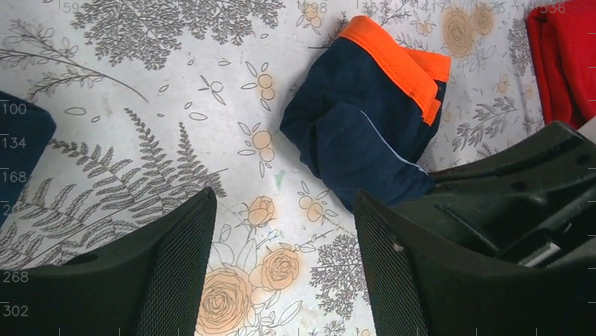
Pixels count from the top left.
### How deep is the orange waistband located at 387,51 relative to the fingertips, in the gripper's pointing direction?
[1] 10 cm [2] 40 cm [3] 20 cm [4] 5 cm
1

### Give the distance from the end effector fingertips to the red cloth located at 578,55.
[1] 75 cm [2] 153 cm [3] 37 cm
3

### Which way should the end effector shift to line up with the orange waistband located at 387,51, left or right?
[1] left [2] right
2

